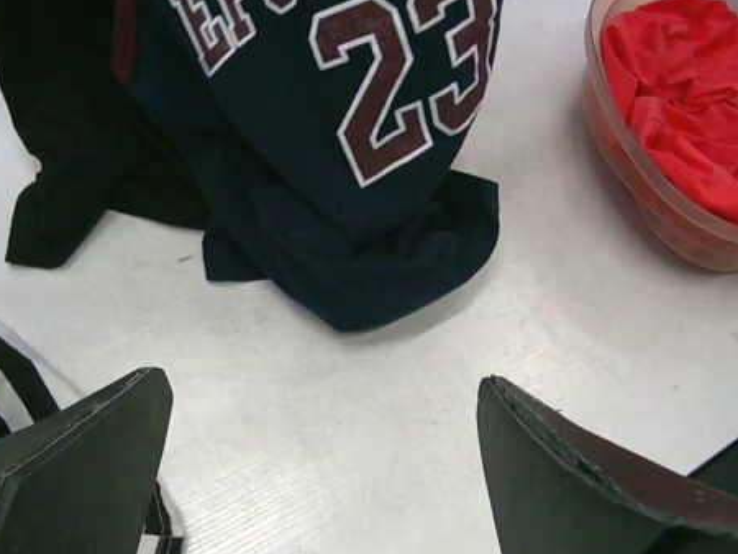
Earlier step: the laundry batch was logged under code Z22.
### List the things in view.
A dark garment with numbers on it, black fabric, a tub of red cloth, a black and white striped item, a pale surface and gripper jaws.

### Could you estimate how far pixel x=127, y=481 is from the camera, in centimetres? Tell me briefly.
Estimated at 11.9 centimetres.

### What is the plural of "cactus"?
Cacti or cactuses

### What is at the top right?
A plastic tub holding red fabric

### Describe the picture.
A gripper's two dark jaws point toward a dark numbered garment lying on a pale surface, with a tub of red cloth and other fabrics nearby.

### Checking: how far is pixel x=389, y=313 from my camera right now, in centimetres? Tell me briefly.
Around 47.6 centimetres.

### Of the two, pixel x=625, y=326 and pixel x=118, y=484, which is closest to the camera? Tell me briefly.
Pixel x=118, y=484 is nearer.

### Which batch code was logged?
The laundry batch was logged under code Z22.

### Estimate depth: the point at pixel x=53, y=95. Report lengths in centimetres. Tell me briefly.
Close to 51.8 centimetres.

